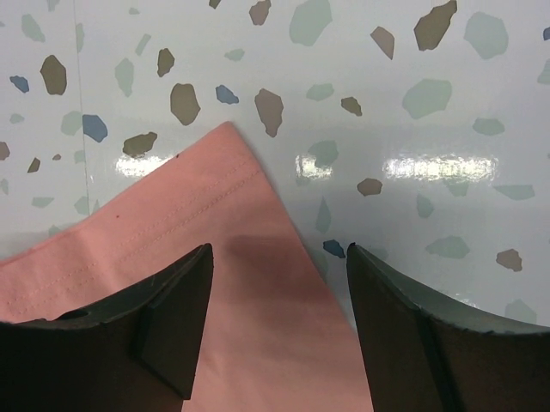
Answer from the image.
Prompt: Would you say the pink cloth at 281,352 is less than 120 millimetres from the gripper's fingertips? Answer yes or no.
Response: yes

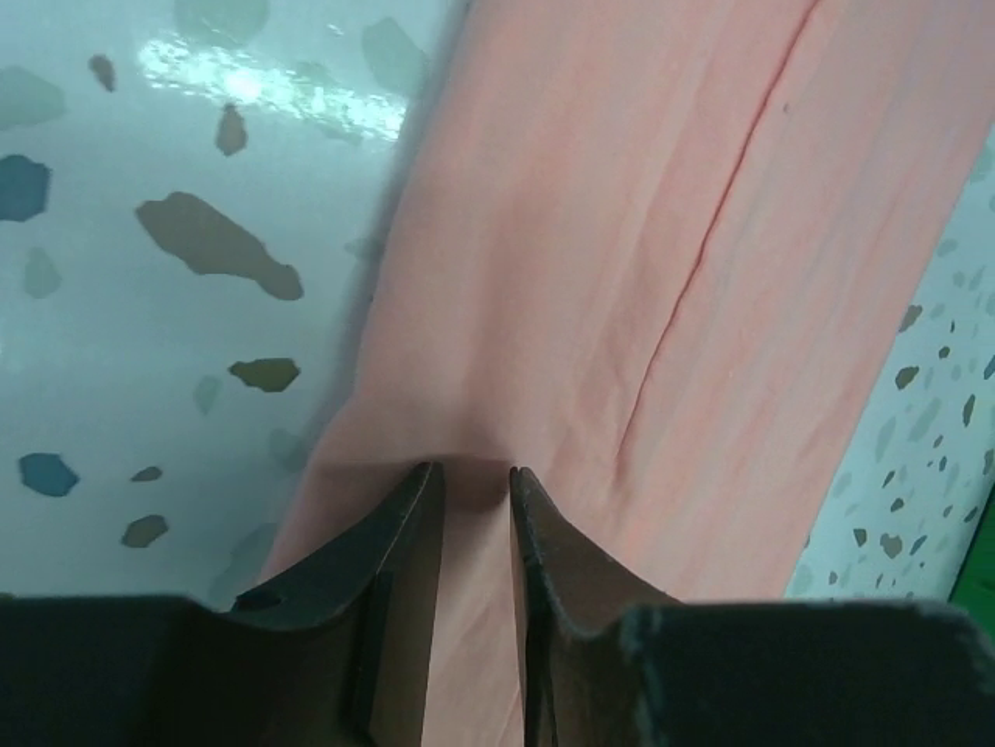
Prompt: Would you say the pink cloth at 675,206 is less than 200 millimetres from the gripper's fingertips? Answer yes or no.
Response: yes

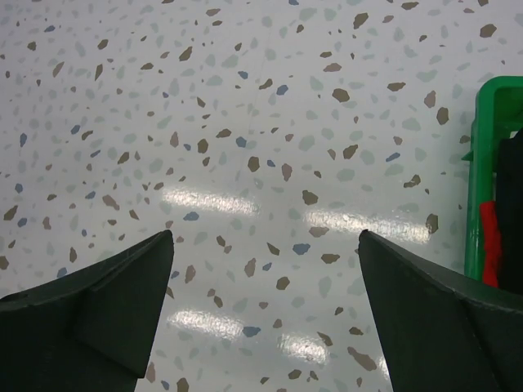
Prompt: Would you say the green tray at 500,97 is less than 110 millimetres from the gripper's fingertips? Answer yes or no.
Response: no

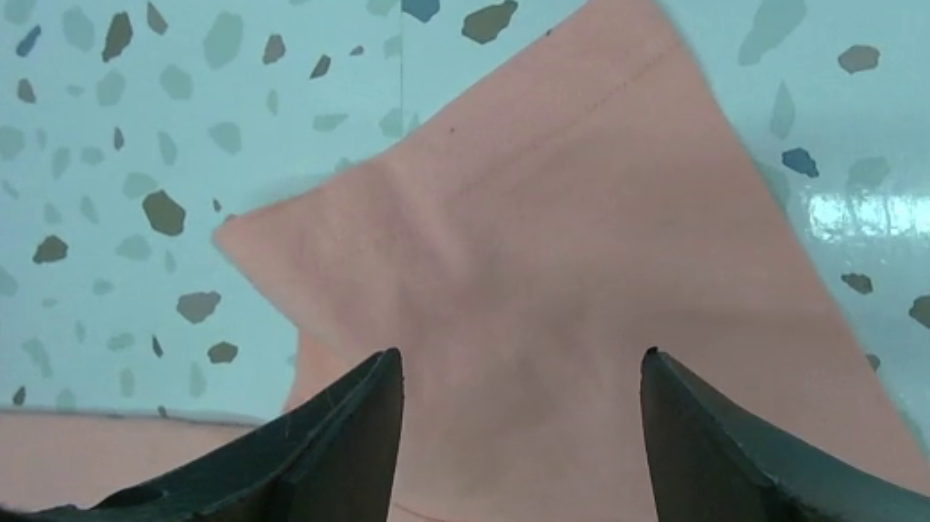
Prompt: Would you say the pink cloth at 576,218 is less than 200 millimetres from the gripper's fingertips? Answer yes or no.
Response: yes

